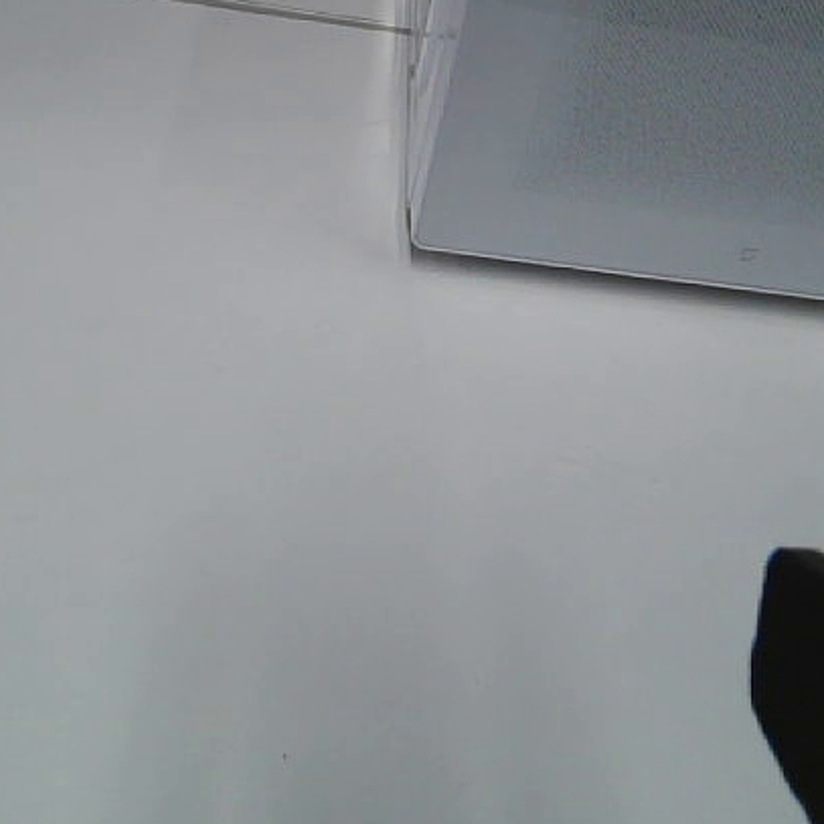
Measured along the approach axis, the fingertips are short of the microwave at (727, 110) by thirty-four centimetres.
To center on the microwave at (727, 110), the arm must translate right.
